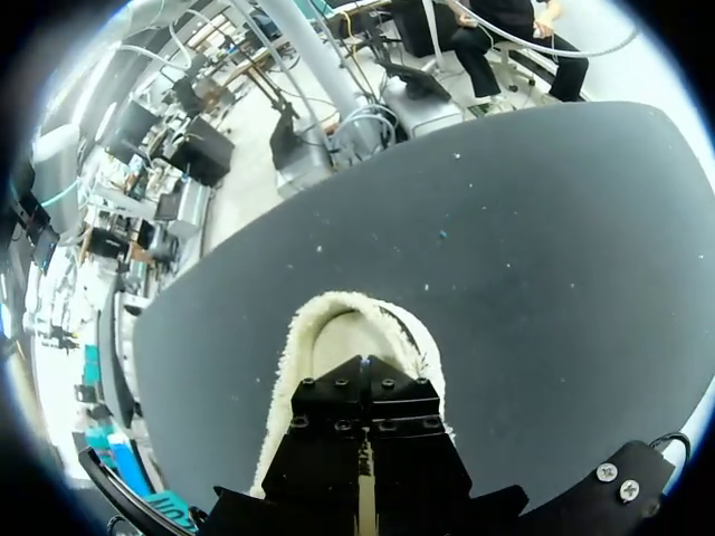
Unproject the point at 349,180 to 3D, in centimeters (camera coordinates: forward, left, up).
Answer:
(18.0, 1.2, 7.6)

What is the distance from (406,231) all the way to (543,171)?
0.119m

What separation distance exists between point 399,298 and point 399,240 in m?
0.038

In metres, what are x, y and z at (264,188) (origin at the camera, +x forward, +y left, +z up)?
(1.366, 0.648, 0.559)

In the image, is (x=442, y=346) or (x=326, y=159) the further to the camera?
(x=326, y=159)

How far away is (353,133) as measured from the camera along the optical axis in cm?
82.6

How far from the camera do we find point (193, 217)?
1.426 meters

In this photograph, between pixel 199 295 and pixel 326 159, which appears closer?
pixel 199 295

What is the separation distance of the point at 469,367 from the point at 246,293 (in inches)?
7.17

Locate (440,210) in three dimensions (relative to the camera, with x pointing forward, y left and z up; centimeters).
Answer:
(14.6, -5.1, 4.2)

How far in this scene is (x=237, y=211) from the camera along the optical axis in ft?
4.625

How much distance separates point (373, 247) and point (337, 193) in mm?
59

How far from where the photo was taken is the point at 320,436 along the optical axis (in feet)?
0.207

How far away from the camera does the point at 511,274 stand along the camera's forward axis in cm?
12.1

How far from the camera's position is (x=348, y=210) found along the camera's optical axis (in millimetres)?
172

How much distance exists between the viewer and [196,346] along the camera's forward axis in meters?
0.203

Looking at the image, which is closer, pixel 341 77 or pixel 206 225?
pixel 341 77

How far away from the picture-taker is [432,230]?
145 millimetres

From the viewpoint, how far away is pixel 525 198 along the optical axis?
12.7 centimetres

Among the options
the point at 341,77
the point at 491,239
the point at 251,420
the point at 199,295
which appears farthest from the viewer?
the point at 341,77

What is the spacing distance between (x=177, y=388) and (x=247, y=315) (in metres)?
0.183

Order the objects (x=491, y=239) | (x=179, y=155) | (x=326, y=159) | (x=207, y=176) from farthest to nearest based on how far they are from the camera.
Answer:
(x=207, y=176) > (x=179, y=155) > (x=326, y=159) > (x=491, y=239)
